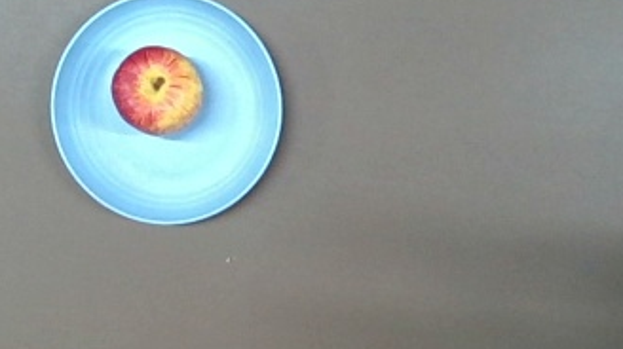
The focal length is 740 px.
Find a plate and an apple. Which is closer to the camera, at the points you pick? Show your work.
Plate: pixel (179, 179), depth ≈ 64.9 cm
Apple: pixel (154, 88), depth ≈ 58.9 cm
Compare the depths: 58.9 < 64.9
Closer to the camera: apple
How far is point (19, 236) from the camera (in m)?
0.67
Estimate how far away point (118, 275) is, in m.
0.67
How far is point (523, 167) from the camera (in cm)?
64.4
